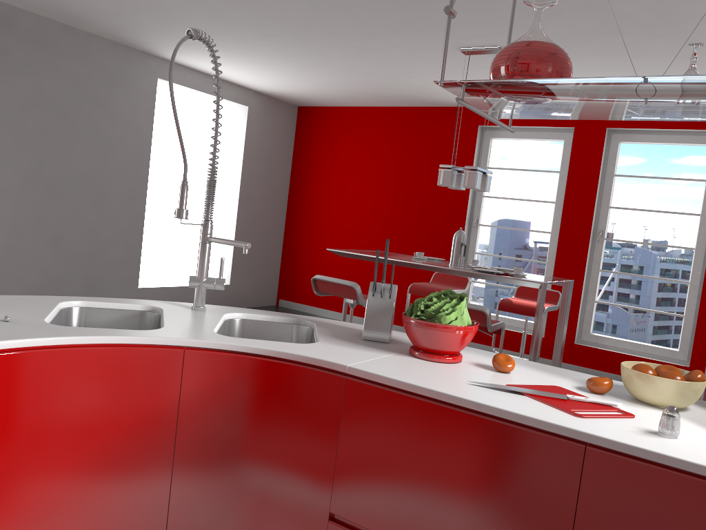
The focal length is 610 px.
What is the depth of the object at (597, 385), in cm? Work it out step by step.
Endpoints: (586, 384), (612, 384)
True span ≈ 7.1 cm
Span in the image = 612 - 586 = 26 px
Distance = focal length · true span / span in the image = 610 · 7.1 / 26 = 166.6 cm
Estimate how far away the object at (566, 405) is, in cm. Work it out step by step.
Endpoints: (513, 386), (634, 417)
True span ≈ 30.3 cm
Span in the image = √((634 - 513)² + (417 - 386)²) = 125 px
Distance = focal length · true span / span in the image = 610 · 30.3 / 125 = 147.9 cm
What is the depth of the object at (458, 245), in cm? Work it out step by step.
Endpoints: (461, 228), (455, 268)
True span ≈ 30.2 cm
Span in the image = √((461 - 455)² + (268 - 228)²) = 40 px
Distance = focal length · true span / span in the image = 610 · 30.2 / 40 = 460.6 cm
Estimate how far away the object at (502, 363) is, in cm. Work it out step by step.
Endpoints: (492, 363), (515, 363)
True span ≈ 6.5 cm
Span in the image = 515 - 492 = 23 px
Distance = focal length · true span / span in the image = 610 · 6.5 / 23 = 172.4 cm
